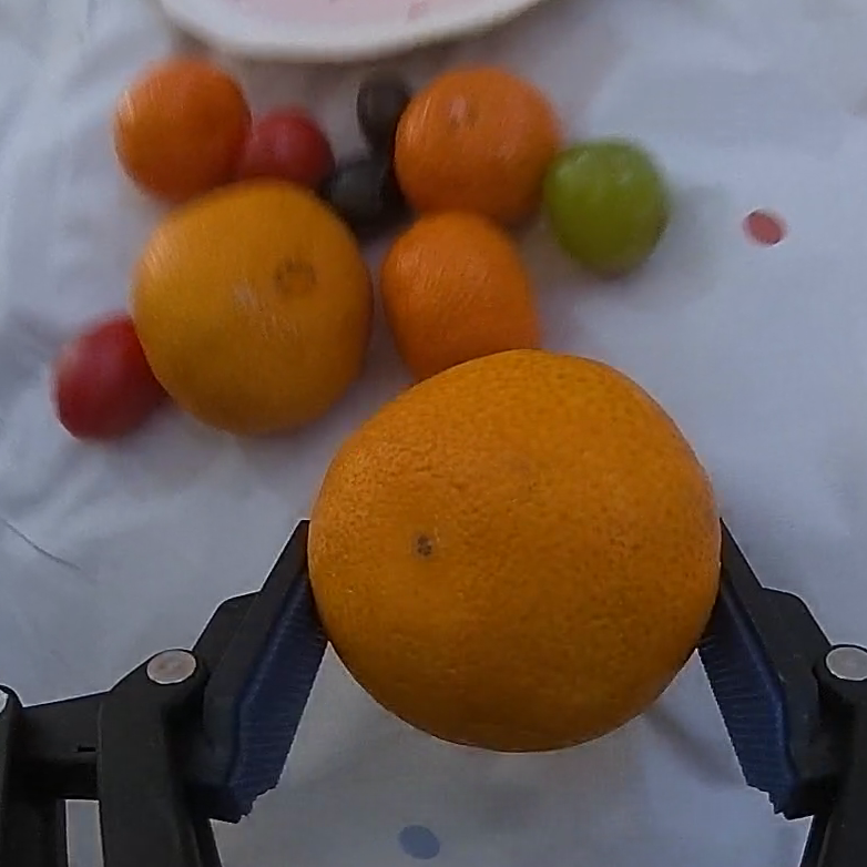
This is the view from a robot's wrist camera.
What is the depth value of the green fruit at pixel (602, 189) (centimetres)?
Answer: 16.9 cm.
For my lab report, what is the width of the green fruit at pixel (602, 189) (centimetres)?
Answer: 3.2 cm.
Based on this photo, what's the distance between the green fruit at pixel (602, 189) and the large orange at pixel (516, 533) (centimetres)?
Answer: 10.9 cm.
